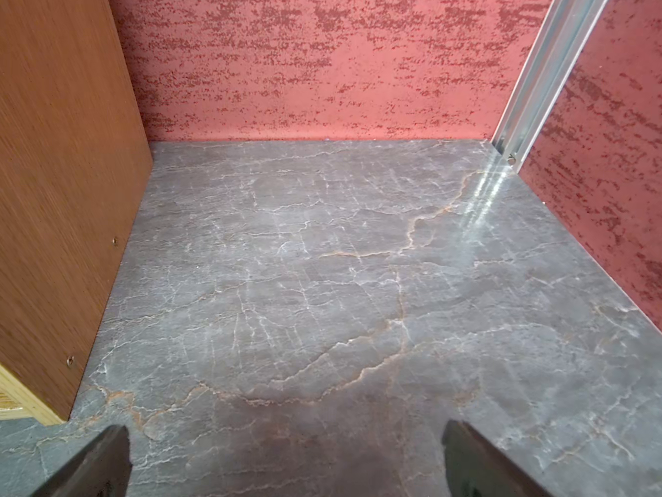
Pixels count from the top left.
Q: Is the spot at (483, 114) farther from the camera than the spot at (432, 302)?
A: Yes
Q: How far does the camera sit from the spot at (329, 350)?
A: About 0.22 metres
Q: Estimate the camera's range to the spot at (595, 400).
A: About 0.22 metres
